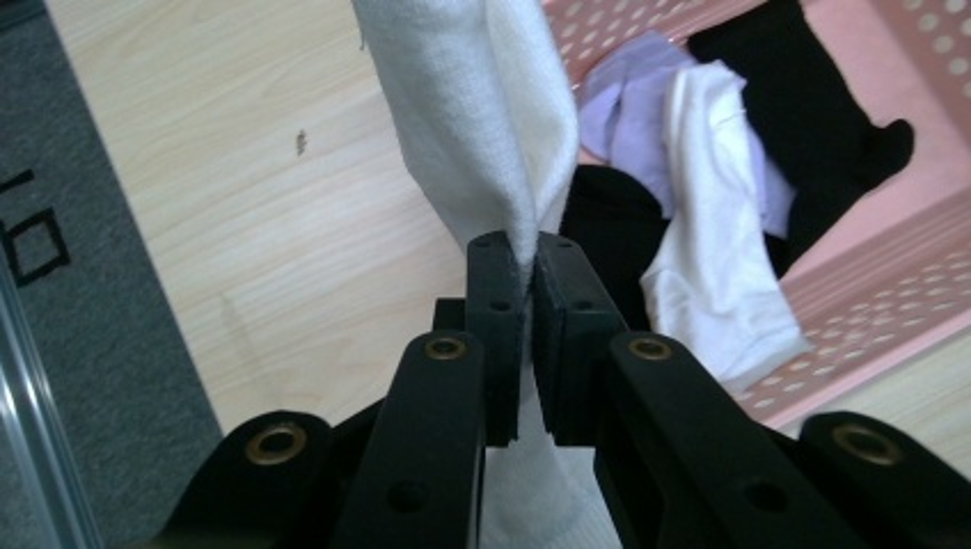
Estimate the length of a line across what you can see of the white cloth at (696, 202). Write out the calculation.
Actual size ≈ 15.6 cm
Edge pixels: (669, 89), (742, 386)
Size in pixels = √((742 − 669)² + (386 − 89)²) = 306 px
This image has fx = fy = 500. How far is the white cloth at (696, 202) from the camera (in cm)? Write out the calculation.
Depth = focal length × actual size ÷ size in pixels = 500 × 15.6 ÷ 306 = 25.5 cm
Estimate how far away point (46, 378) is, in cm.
93.4
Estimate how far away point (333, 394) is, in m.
0.29
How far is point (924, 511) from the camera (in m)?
0.05
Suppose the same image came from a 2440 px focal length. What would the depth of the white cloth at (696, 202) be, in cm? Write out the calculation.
Depth = focal length × actual size ÷ size in pixels = 2440 × 15.6 ÷ 306 = 124.4 cm
